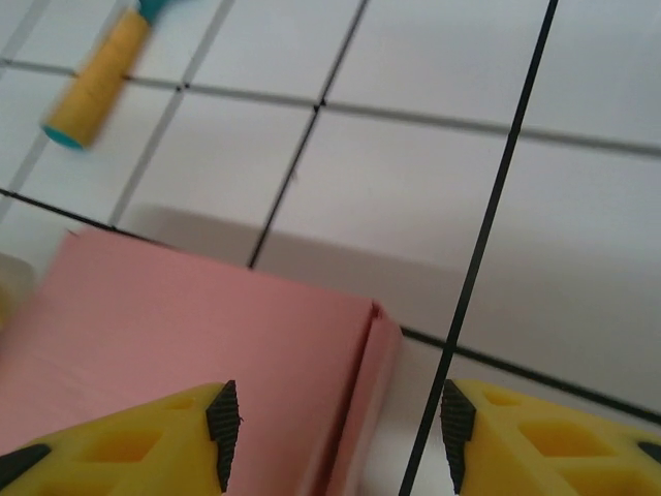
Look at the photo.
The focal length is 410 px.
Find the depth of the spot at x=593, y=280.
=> It's 15.4 centimeters away.
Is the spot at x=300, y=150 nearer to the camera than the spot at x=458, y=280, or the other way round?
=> It's the spot at x=458, y=280.
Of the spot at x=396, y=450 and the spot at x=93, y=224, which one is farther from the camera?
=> The spot at x=93, y=224 is more distant.
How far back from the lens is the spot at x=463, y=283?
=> Around 16.8 centimeters.
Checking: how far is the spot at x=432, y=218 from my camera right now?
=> The spot at x=432, y=218 sits about 18.1 centimeters away.
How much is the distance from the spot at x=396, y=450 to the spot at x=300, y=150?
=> Straight line: 14.8 centimeters.
